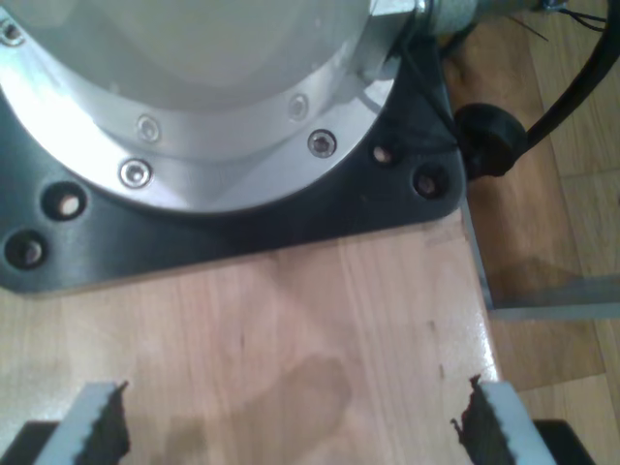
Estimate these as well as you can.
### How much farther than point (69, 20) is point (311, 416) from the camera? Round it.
11 cm

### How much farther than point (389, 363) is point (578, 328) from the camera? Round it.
78 cm

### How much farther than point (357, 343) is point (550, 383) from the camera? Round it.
77 cm

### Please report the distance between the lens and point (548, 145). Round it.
107 cm

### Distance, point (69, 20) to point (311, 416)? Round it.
14 cm

